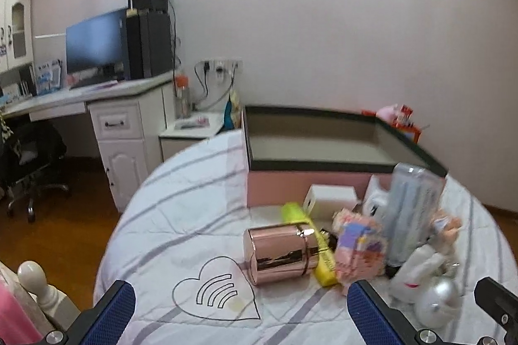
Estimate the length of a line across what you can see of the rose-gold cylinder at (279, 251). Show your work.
Real span: about 4.4 cm
Edge pixels: (274, 224), (285, 279)
Span in pixels = sqrt((285 - 274)^2 + (279 - 224)^2) = 56 px
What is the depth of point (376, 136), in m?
0.456
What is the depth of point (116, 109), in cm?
102.8
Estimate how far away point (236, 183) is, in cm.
32.8
